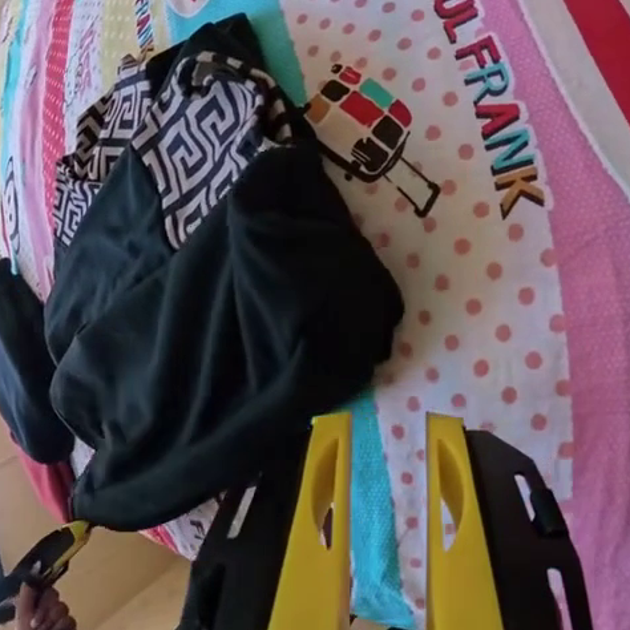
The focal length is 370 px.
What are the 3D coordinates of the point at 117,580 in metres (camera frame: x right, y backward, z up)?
(-0.941, -1.257, -1.067)

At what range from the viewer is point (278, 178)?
19.4 cm

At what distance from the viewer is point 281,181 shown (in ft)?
0.64

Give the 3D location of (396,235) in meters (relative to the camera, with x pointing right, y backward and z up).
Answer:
(0.044, -0.207, 0.045)

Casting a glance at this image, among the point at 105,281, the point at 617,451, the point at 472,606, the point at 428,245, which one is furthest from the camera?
the point at 105,281

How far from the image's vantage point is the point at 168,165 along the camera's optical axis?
0.27m

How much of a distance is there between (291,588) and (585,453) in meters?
0.16

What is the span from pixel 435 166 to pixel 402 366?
112 mm

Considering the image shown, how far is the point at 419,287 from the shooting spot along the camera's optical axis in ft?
0.66

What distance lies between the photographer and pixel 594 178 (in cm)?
13.9

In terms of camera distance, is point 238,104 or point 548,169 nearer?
point 548,169

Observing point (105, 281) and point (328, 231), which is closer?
point (328, 231)

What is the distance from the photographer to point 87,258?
0.35 m

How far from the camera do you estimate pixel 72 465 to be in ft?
2.15

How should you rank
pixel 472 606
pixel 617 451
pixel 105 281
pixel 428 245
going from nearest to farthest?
pixel 472 606 → pixel 617 451 → pixel 428 245 → pixel 105 281

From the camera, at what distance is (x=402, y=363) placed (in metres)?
0.21

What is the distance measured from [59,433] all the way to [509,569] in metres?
0.68

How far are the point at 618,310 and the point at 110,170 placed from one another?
38.5 centimetres

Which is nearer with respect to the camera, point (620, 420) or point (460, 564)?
point (460, 564)

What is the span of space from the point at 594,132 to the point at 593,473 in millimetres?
168

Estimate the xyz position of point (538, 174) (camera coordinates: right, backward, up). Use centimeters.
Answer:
(10.1, -15.7, 7.4)

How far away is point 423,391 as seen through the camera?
20.1 cm
